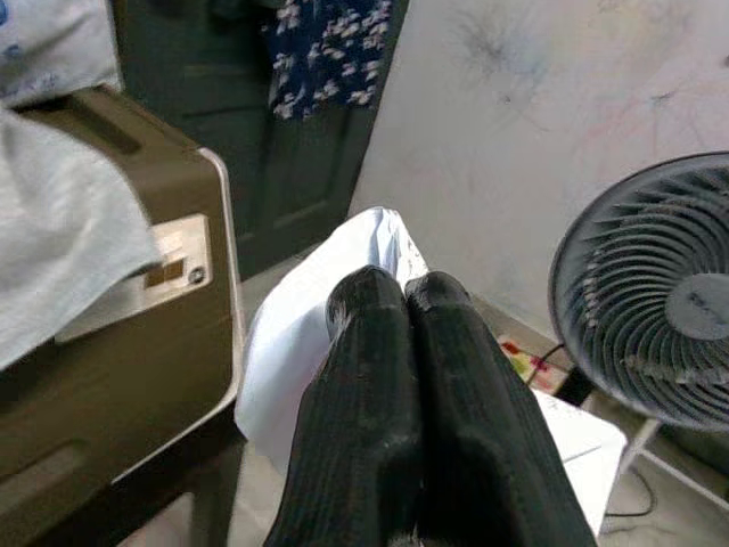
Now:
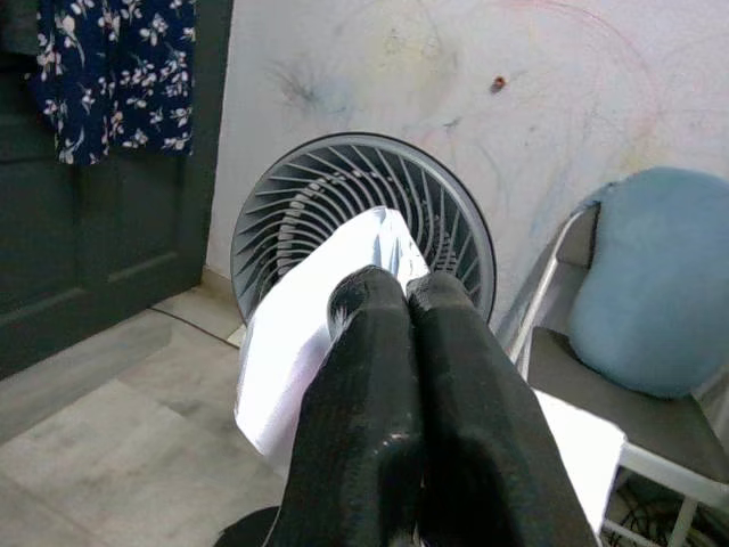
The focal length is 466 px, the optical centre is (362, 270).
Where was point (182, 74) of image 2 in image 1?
[381, 25]
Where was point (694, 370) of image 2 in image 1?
out of view
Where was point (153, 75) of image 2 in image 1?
[354, 26]
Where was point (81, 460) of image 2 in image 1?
hidden
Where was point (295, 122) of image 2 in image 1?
[473, 79]
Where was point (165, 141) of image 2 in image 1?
[352, 94]
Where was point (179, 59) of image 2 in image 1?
[381, 9]
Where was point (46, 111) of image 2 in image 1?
[275, 64]
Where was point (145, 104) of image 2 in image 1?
[340, 55]
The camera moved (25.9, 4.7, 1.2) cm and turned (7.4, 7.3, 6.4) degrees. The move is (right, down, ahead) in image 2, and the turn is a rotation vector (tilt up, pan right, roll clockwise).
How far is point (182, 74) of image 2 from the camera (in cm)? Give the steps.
Same point in image 1: (381, 25)
Lens distortion: small
Corrected for the turn = (381, 25) rotated by (-7.4, -7.3, -6.4) degrees = (299, 99)
Shift in x = 299 - 182 = 117 px
Pixels from centre = 299 - 362 = -63 px
Depth = (focal length · move right - pixels from centre · move ahead) / shift = (466 · 25.9 - (-63) · 1.2) / 117 = (12069.4 - (-75.6)) / 117 = 12145 / 117 = 103.8 cm
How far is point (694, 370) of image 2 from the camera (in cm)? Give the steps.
Same point in image 1: out of view, so can't triangulate
Estimated depth ≈ 86.8 cm
